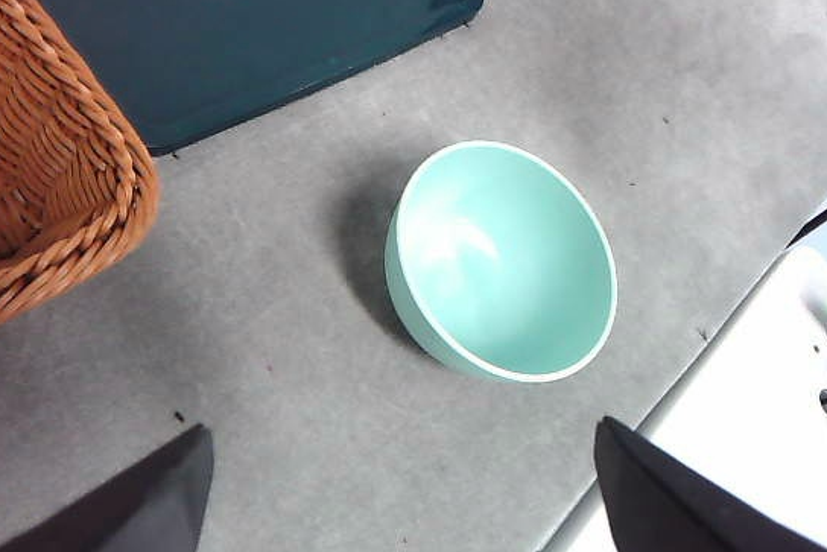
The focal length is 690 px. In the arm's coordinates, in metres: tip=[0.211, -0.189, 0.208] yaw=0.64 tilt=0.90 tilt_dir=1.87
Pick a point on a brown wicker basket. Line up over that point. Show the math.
Brown wicker basket: pixel (46, 178)
Going straight down, the gripper lands at: (232, 545)
Offset right in the picture ≈ -0.091 m
Offset up in the picture ≈ 0.127 m
Picture right, in the arm's axes = (cos(yaw), sin(yaw)) = (cos(0.64), sin(0.64)) = (0.802, 0.597)
Picture up, in the arm's axes = (-sin(yaw), cos(yaw)) = (-0.597, 0.802)
Move = offset right · picture right + offset up · picture up = -0.091 · (0.802, 0.597) + 0.127 · (-0.597, 0.802) = (-0.149, 0.048) m
New position = tip + move = (0.211, -0.189) + (-0.149, 0.048) = (0.062, -0.141) m
Length of the move = √((-0.149)² + 0.048²) = 0.157 m
Lined up before moving (within 0.02 m)? 0.157 ≥ 0.02, so no
